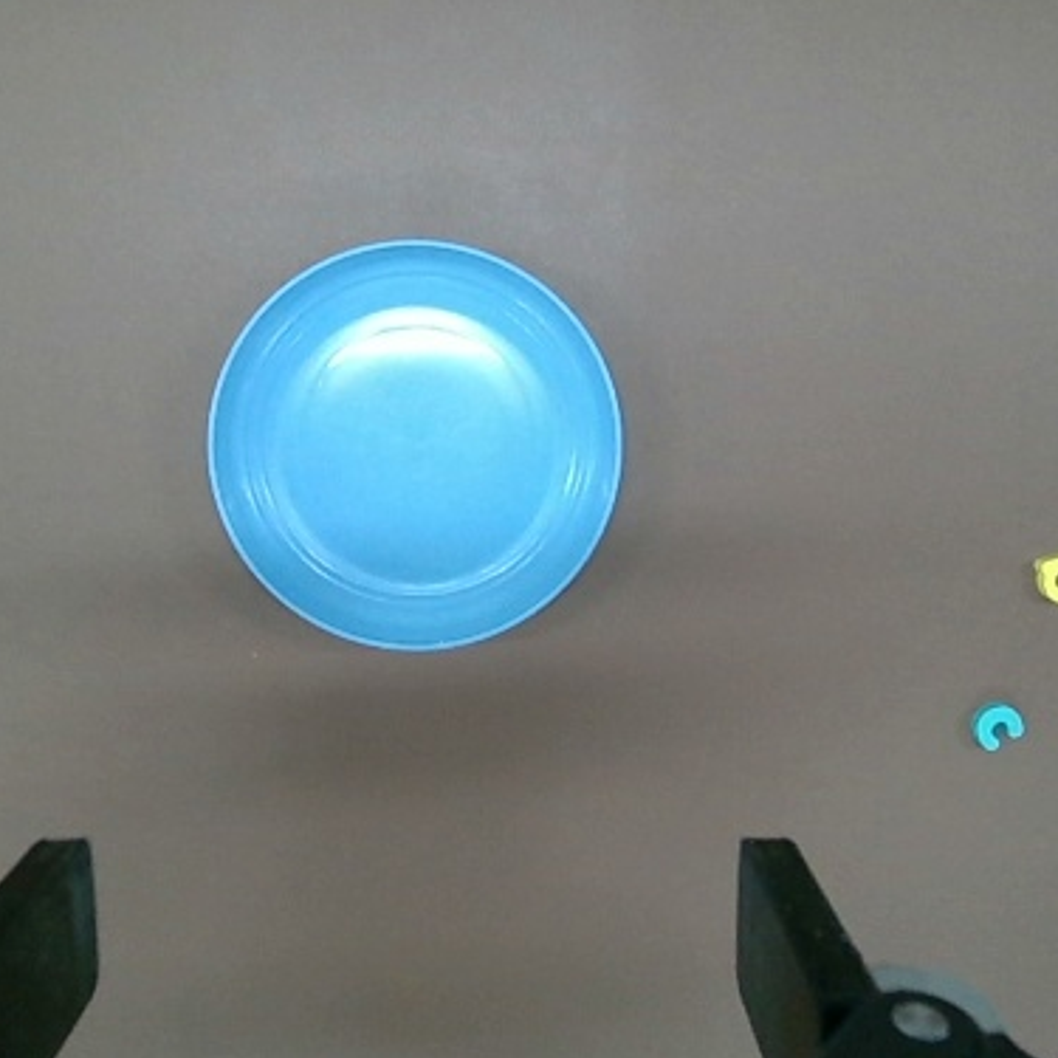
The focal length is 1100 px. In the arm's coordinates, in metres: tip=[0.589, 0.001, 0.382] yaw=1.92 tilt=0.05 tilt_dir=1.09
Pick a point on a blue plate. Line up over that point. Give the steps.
Blue plate: pixel (413, 410)
Going straight down, the gripper lands at: (443, 480)
Error right in the image: about -0.014 m
Error up in the image: about 0.036 m
Image right, in the arm's axes = (cos(yaw), sin(yaw)) = (cos(1.92), sin(1.92)) = (-0.342, 0.940)
Image up, in the arm's axes = (-sin(yaw), cos(yaw)) = (-0.940, -0.342)
Move = error right * image right + error up * image up = -0.014 * (-0.342, 0.940) + 0.036 * (-0.940, -0.342) = (-0.029, -0.025) m
Goal = tip + move = (0.589, 0.001) + (-0.029, -0.025) = (0.560, -0.024) m
Distance to move = sqrt((-0.029)^2 + (-0.025)^2) = 0.038 m
Lined up to begin with (within 0.02 m)? 0.038 >= 0.02, so no
